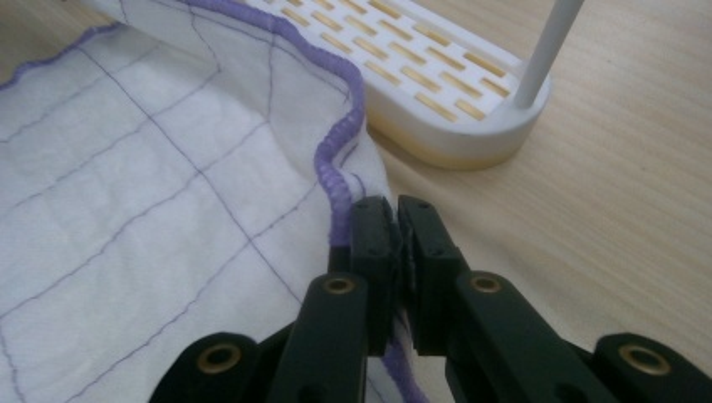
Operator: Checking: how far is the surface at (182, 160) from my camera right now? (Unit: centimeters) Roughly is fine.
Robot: Somewhere near 17 centimeters.
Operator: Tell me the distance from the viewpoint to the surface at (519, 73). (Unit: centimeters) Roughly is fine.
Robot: 16 centimeters or so.
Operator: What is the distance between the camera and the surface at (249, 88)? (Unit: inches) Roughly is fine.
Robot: 7 inches from the camera.
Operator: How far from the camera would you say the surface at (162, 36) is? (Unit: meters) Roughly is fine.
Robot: About 0.20 meters.
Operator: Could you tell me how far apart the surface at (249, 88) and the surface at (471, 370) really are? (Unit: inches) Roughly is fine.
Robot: It's about 6 inches.
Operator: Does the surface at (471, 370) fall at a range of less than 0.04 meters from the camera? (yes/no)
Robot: No
